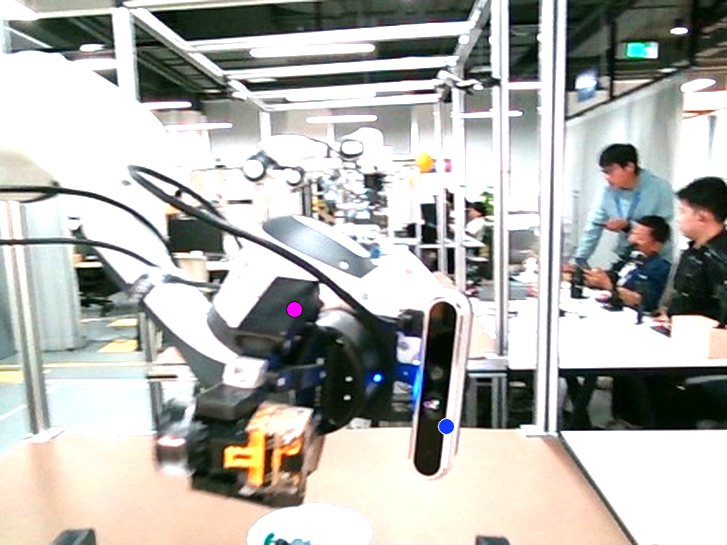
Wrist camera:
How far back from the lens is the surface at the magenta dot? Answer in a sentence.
I'd estimate 0.419 metres.
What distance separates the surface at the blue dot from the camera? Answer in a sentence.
I'd say 0.385 metres.
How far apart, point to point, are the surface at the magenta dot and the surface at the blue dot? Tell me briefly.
Approximately 0.123 metres.
